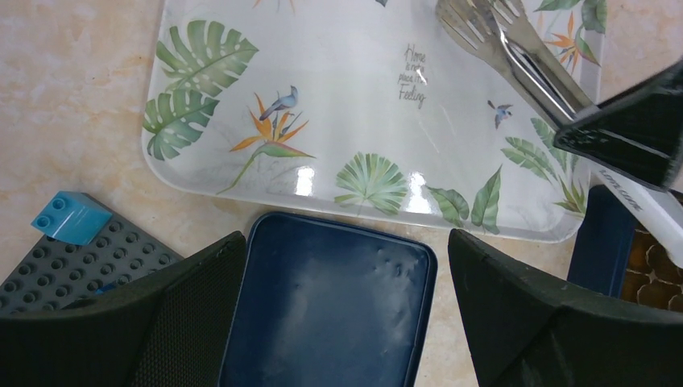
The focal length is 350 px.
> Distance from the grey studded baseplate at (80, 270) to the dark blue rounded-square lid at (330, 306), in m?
0.216
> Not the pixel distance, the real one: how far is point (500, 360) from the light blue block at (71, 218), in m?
0.301
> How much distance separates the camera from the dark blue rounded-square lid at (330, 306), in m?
0.336
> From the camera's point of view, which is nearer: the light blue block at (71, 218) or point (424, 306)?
light blue block at (71, 218)
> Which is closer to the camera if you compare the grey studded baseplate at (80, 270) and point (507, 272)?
point (507, 272)
